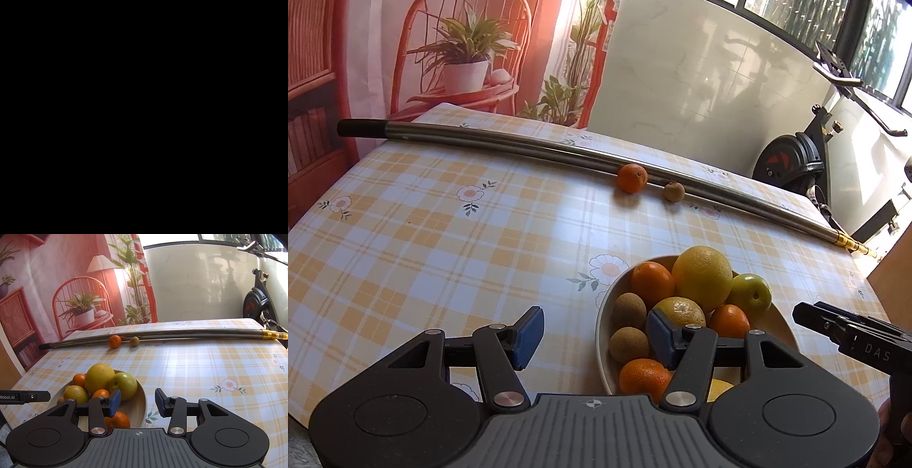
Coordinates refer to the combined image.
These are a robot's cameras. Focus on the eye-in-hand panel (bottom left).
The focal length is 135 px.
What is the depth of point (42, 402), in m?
0.26
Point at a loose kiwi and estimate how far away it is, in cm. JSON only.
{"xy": [134, 341], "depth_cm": 37.3}
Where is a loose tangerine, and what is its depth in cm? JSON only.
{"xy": [114, 341], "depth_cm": 38.4}
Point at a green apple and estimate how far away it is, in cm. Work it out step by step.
Pixel: (124, 385)
Edges: (112, 377), (135, 394)
Span in pixels = √((135 - 112)² + (394 - 377)²) = 29 px
Real span ≈ 4.6 cm
Depth = focal length × real span / span in pixels = 135 × 4.6 / 29 = 21.4 cm
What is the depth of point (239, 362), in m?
0.23
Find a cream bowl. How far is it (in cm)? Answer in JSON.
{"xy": [145, 403], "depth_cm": 18.4}
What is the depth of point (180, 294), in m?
1.22
